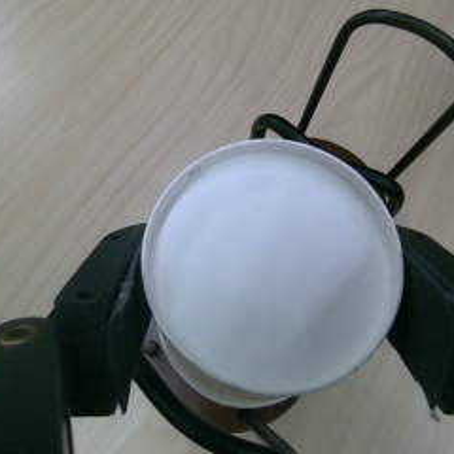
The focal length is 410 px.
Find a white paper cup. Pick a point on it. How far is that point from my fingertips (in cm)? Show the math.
Where the fingertips would meet: at (258, 254), depth ≈ 11.4 cm
White paper cup: at (275, 269), depth ≈ 8.1 cm
Forward = object depth - fingertip depth = 8.1 - 11.4 = -3.3 cm
Right of the fingertips ≈ 0.1 cm
Down from the fingertips ≈ 0.1 cm
Total distance = √(forward² + right² + down²) = √((-3.3)² + 0.1² + 0.1²) = 3.3 cm
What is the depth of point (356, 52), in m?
0.34
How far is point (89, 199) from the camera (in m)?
0.28
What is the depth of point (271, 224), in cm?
8.3
